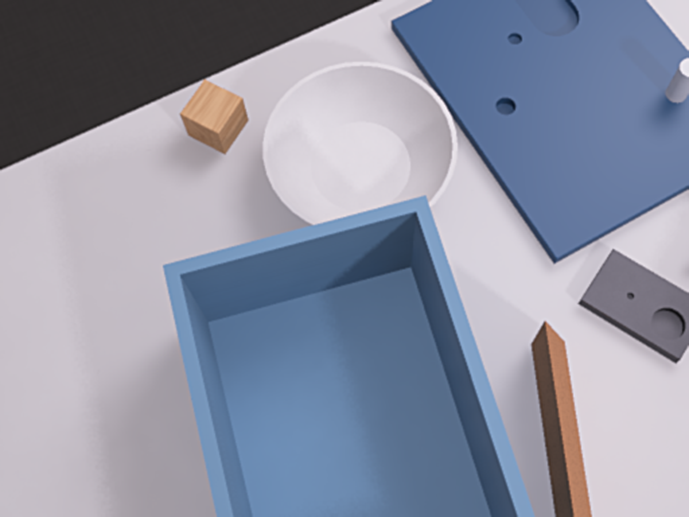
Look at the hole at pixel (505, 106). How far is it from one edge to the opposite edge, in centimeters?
1.4

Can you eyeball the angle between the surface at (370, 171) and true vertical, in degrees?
90

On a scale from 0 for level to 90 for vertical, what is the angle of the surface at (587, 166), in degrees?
0

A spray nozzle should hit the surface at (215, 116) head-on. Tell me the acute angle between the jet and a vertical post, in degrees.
0

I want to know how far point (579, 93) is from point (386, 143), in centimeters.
13.5

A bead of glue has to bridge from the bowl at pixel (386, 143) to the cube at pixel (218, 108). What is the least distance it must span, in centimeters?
2.4

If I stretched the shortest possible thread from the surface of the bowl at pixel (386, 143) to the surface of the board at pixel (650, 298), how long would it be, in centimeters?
10.8

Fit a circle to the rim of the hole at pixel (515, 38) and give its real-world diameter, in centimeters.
1.0

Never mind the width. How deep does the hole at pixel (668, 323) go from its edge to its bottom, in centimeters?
0.6

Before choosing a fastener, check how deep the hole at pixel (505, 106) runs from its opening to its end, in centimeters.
0.8

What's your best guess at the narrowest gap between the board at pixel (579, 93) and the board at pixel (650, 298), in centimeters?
1.1

